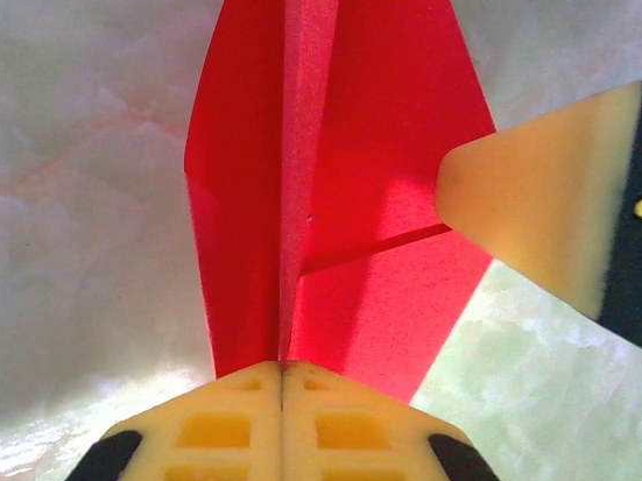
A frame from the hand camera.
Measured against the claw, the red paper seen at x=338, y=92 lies right.
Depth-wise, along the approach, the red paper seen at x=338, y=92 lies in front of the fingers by 1.9 inches.
